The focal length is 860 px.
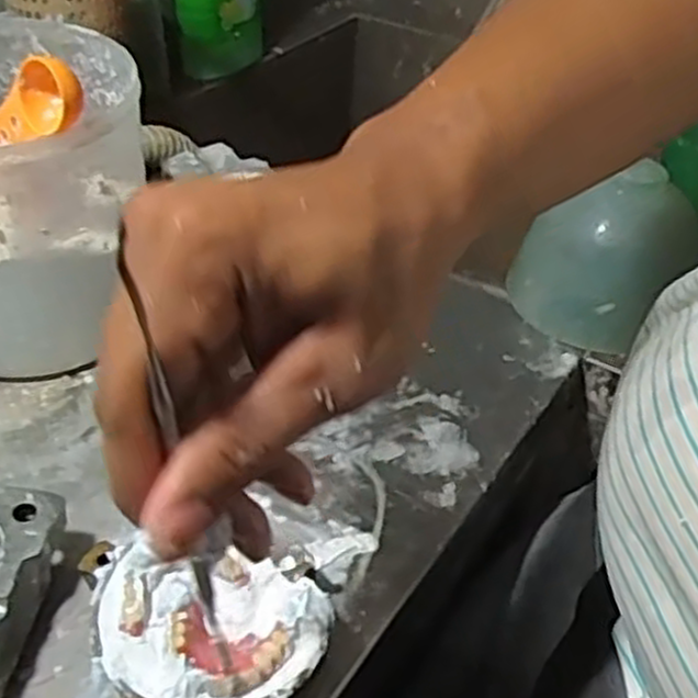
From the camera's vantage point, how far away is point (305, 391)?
0.226 m

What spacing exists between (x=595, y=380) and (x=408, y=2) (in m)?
0.631

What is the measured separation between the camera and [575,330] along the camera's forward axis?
1.778ft

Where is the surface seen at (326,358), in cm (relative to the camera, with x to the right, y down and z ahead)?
(-0.6, 0.3, 22.7)

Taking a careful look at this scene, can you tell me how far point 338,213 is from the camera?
228 millimetres

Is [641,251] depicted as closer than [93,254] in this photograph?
No

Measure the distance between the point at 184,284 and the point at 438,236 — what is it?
0.081 m

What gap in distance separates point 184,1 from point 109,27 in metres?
0.139

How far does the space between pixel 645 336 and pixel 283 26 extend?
0.718 m

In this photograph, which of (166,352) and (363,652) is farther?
(363,652)

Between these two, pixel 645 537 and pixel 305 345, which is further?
pixel 645 537

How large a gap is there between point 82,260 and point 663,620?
1.127 ft

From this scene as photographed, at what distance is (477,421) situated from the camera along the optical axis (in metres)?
0.494

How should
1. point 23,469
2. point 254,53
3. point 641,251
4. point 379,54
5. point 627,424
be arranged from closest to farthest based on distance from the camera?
point 627,424
point 23,469
point 641,251
point 254,53
point 379,54

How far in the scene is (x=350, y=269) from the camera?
228 millimetres

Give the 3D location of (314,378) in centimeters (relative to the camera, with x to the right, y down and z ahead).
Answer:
(-0.9, 0.8, 22.7)

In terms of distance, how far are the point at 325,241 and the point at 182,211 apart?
37 mm

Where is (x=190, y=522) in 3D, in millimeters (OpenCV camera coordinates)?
(-41, 44, 218)

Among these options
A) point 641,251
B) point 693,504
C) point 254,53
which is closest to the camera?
point 693,504

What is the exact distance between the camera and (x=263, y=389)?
0.226 m

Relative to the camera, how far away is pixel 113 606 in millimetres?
364

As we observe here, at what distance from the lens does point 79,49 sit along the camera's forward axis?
514 millimetres

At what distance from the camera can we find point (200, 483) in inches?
8.63
